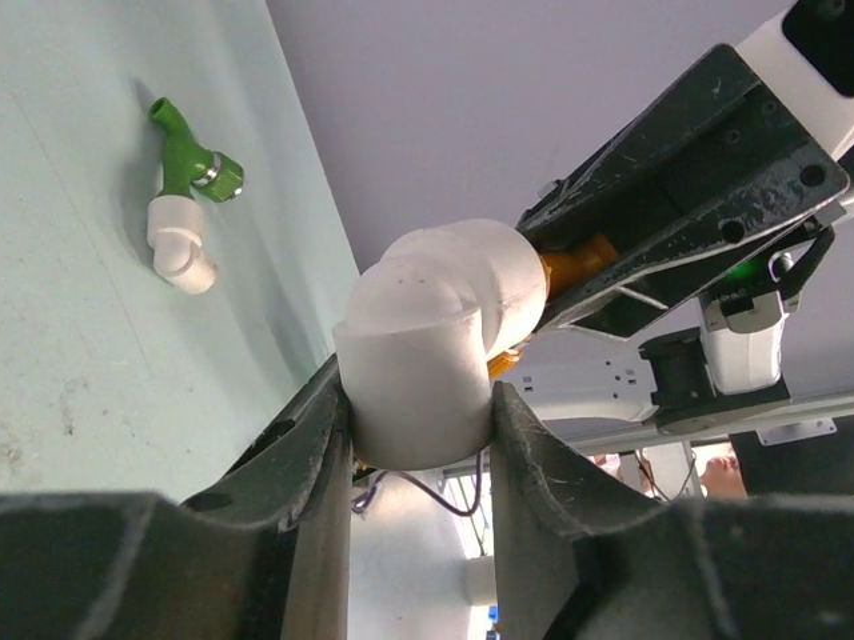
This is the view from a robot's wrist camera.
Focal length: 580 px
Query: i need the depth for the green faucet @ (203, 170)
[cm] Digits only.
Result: 45.6
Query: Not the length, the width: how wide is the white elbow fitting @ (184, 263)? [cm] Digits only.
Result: 3.2
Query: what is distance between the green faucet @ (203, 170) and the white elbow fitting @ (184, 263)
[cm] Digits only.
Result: 9.6
